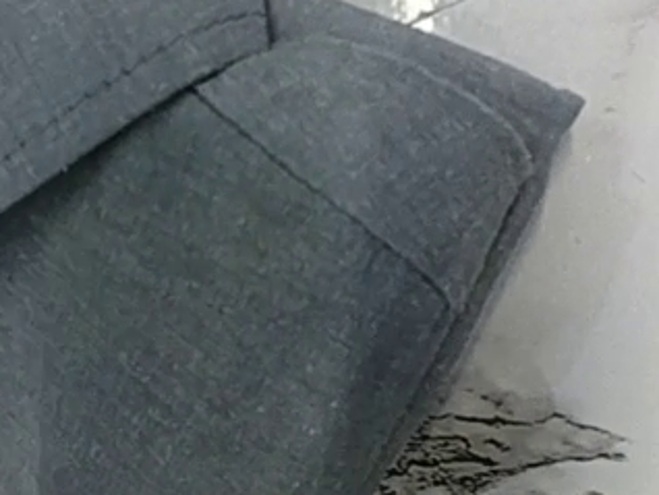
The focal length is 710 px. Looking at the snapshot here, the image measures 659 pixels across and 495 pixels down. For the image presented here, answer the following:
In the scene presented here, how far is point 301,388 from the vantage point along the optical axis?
0.357 feet

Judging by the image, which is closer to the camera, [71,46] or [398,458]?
[71,46]

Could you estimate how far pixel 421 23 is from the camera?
128mm

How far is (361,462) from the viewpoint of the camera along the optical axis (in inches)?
4.55

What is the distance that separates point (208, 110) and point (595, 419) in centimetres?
8.5

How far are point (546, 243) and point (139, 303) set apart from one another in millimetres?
70

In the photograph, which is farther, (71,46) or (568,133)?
(568,133)

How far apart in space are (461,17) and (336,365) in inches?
2.64

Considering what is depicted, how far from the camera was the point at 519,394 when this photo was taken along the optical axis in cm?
12.3

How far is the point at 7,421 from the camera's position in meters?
0.12

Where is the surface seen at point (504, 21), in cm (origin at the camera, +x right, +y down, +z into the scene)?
(3.3, -4.1, 12.6)

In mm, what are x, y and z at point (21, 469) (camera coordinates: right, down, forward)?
(-54, 41, 115)

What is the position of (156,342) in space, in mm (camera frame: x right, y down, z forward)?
(-27, 15, 111)

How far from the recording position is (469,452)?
0.406ft

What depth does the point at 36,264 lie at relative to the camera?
11.2cm

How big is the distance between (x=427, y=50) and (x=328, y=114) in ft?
0.09

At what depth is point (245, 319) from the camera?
10.9cm

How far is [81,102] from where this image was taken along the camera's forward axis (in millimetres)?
102

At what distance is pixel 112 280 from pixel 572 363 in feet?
0.26

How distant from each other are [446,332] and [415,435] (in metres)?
0.03
